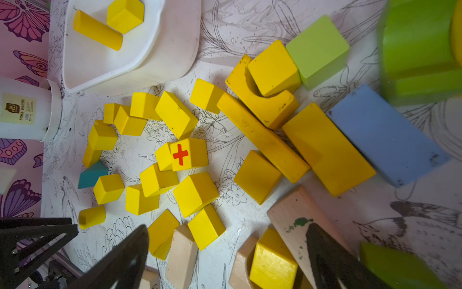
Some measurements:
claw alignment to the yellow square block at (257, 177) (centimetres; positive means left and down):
(-2, -1)
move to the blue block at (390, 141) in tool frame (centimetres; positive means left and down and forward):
(-10, -4, 3)
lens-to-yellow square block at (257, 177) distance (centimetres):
13
